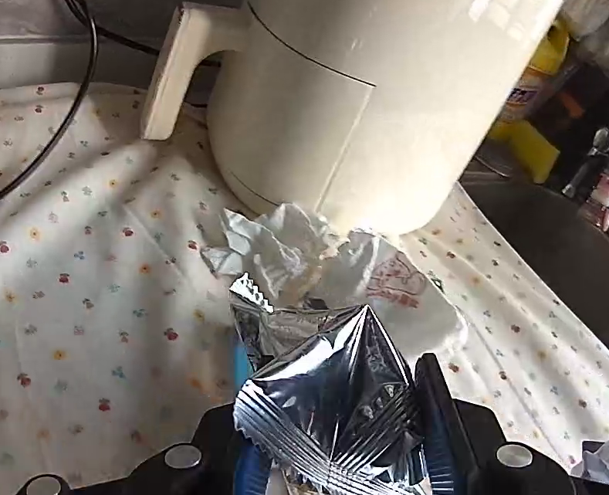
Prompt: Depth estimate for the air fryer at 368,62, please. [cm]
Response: approx. 27.0 cm

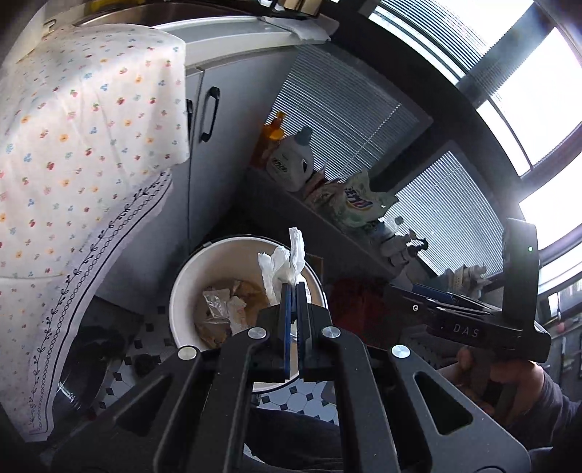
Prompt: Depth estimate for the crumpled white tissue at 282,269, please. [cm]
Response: approx. 13.3 cm

